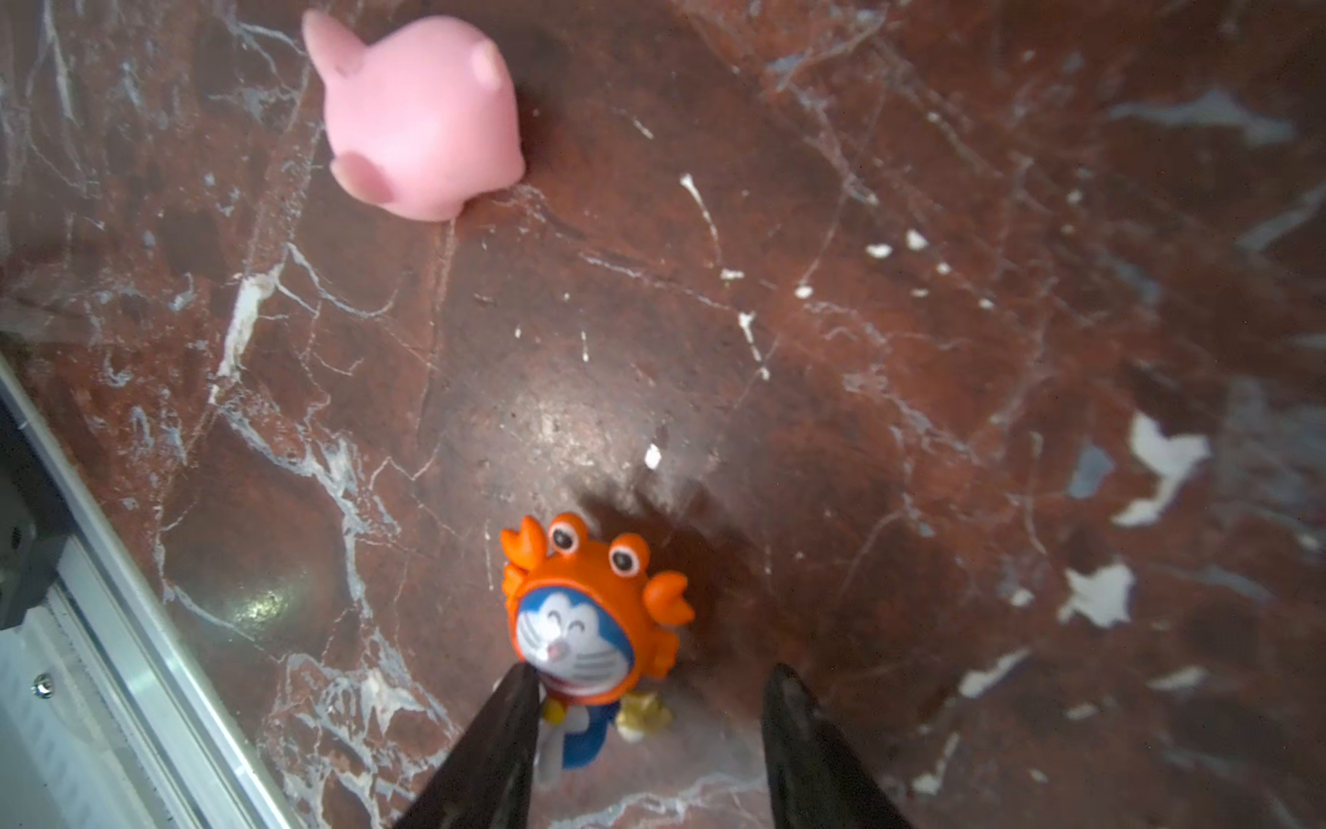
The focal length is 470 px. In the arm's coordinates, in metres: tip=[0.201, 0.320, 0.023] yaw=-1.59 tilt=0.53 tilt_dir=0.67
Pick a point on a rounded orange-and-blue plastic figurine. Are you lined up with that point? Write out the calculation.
Rounded orange-and-blue plastic figurine: pixel (591, 611)
Where the gripper would land: (640, 684)
Gap right in the image ≈ -0.006 m
Gap up in the image ≈ 0.018 m
Image right, in the arm's axes = (cos(yaw), sin(yaw)) = (cos(-1.59), sin(-1.59)) = (-0.019, -1.000)
Image up, in the arm's axes = (-sin(yaw), cos(yaw)) = (1.000, -0.019)
Move = gap right × image right + gap up × image up = -0.006 × (-0.019, -1.000) + 0.018 × (1.000, -0.019) = (0.018, 0.006) m
Goal = tip + move = (0.201, 0.320) + (0.018, 0.006) = (0.219, 0.326) m
Distance to move = √(0.018² + 0.006²) = 0.019 m
Lined up (within 0.02 m)? 0.019 < 0.02, so yes
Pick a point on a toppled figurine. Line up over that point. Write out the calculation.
Toppled figurine: pixel (421, 93)
Where the gripper would land: (640, 684)
Gap right in the image ≈ -0.040 m
Gap up in the image ≈ 0.109 m
Image right, in the arm's axes = (cos(yaw), sin(yaw)) = (cos(-1.59), sin(-1.59)) = (-0.019, -1.000)
Image up, in the arm's axes = (-sin(yaw), cos(yaw)) = (1.000, -0.019)
Move = gap right × image right + gap up × image up = -0.040 × (-0.019, -1.000) + 0.109 × (1.000, -0.019) = (0.110, 0.038) m
Goal = tip + move = (0.201, 0.320) + (0.110, 0.038) = (0.311, 0.358) m
Distance to move = √(0.110² + 0.038²) = 0.116 m
Lined up before the move (within 0.02 m)? 0.116 ≥ 0.02, so no
